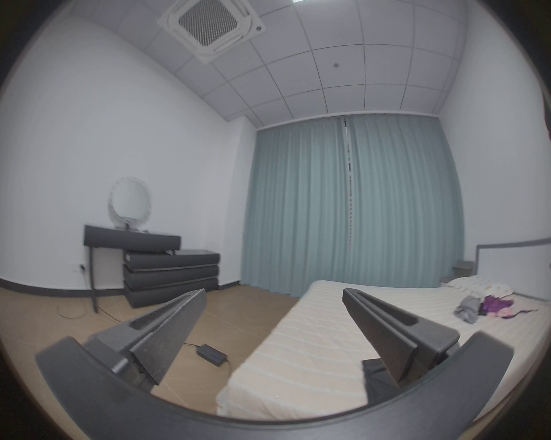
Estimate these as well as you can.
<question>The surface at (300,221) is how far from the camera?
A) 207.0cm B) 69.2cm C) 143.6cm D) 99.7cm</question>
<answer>A</answer>
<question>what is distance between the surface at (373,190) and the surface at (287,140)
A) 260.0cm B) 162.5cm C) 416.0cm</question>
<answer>B</answer>
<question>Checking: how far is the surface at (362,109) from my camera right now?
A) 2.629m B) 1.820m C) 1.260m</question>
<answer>B</answer>
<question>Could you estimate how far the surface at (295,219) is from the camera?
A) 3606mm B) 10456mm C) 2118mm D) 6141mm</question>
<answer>C</answer>
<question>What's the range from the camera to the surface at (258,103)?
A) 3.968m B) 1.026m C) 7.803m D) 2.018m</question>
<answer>D</answer>
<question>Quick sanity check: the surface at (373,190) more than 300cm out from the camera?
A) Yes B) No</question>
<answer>B</answer>
